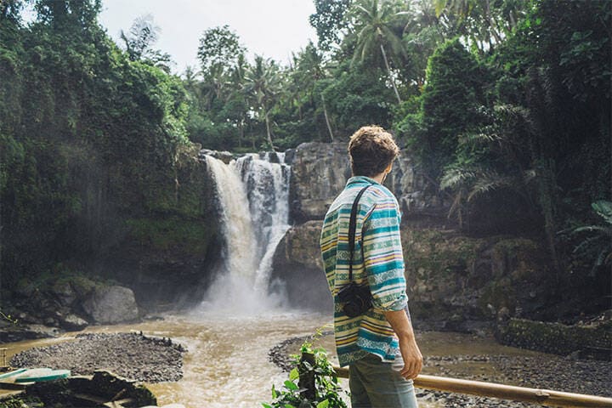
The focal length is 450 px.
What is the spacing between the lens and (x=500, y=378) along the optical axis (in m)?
8.12

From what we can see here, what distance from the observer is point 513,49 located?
53.3 ft

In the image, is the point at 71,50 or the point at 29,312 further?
the point at 71,50

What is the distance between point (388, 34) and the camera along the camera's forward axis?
26953 millimetres

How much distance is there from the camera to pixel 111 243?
18.0 m

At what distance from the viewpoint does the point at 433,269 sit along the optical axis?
14961 millimetres

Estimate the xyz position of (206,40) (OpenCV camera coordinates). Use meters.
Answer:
(-9.15, -14.99, 41.59)

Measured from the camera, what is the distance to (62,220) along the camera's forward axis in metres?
16.4

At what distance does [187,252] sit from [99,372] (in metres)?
12.9

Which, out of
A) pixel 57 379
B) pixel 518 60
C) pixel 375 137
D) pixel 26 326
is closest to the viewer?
pixel 375 137

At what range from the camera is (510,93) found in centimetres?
1494

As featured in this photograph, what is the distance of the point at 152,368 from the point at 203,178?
1182cm

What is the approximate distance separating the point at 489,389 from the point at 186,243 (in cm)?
1783

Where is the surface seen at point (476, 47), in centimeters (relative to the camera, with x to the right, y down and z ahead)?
(839, -772, 2234)

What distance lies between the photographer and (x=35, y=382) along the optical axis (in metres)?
5.95

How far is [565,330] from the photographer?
386 inches

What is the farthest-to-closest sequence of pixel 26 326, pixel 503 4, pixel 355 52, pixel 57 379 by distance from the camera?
pixel 355 52 > pixel 503 4 > pixel 26 326 > pixel 57 379

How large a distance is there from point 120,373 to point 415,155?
13.3 meters

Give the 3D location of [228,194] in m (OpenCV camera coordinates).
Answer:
(-3.53, -0.44, 20.58)

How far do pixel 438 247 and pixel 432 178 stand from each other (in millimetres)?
3184

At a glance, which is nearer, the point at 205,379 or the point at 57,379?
the point at 57,379

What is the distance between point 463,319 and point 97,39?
17268mm

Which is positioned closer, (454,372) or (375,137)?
(375,137)
